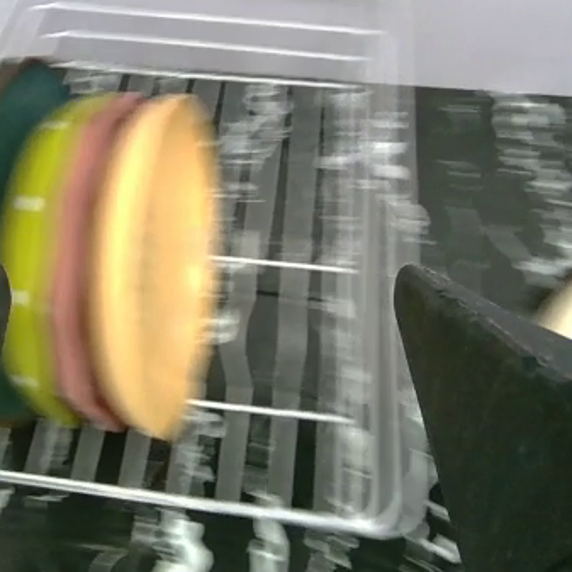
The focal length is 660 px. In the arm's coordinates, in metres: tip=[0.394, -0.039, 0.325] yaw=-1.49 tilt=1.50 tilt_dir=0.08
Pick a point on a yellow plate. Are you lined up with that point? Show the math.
Yellow plate: pixel (29, 218)
Going straight down, the gripper lands at: (213, 538)
Offset right in the picture ≈ -0.086 m
Offset up in the picture ≈ 0.105 m
Picture right, in the arm's axes = (cos(yaw), sin(yaw)) = (cos(-1.49), sin(-1.49)) = (0.081, -0.997)
Picture up, in the arm's axes = (-sin(yaw), cos(yaw)) = (0.997, 0.081)
Move = offset right × picture right + offset up × picture up = -0.086 × (0.081, -0.997) + 0.105 × (0.997, 0.081) = (0.098, 0.094) m
Goal = tip + move = (0.394, -0.039) + (0.098, 0.094) = (0.492, 0.055) m
Distance to move = √(0.098² + 0.094²) = 0.136 m
Lined up (within 0.02 m)? 0.136 ≥ 0.02, so no
